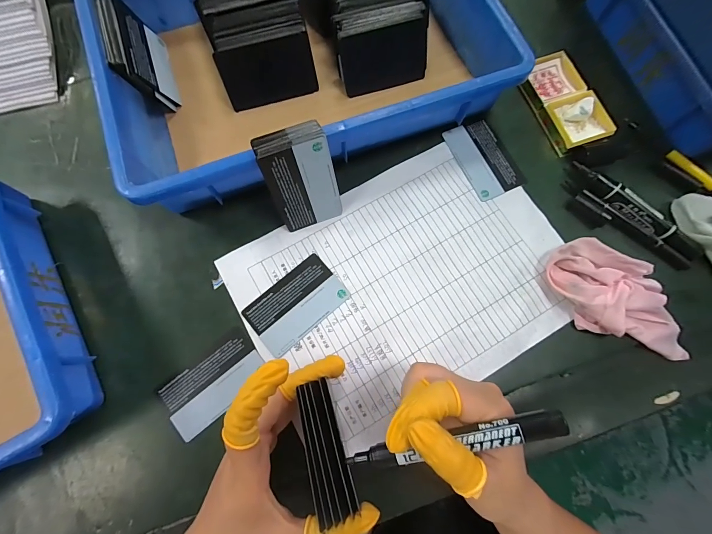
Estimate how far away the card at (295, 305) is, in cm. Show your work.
Opposite edges: (259, 338), (336, 275)
Physical size ≈ 8.8 cm
Size in the image = √((336 - 259)² + (338 - 275)²) = 99 px
Focal length ≈ 320 px
Depth = focal length × physical size / size in the image = 320 × 8.8 / 99 = 28.4 cm
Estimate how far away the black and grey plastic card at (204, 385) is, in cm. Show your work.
Opposite edges: (169, 419), (255, 350)
Physical size ≈ 9.2 cm
Size in the image = √((255 - 169)² + (419 - 350)²) = 110 px
Depth = focal length × physical size / size in the image = 320 × 9.2 / 110 = 26.8 cm
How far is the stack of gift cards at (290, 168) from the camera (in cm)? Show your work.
Opposite edges: (282, 129), (315, 224)
Physical size ≈ 8.6 cm
Size in the image = √((315 - 282)² + (224 - 129)²) = 101 px
Depth = focal length × physical size / size in the image = 320 × 8.6 / 101 = 27.2 cm
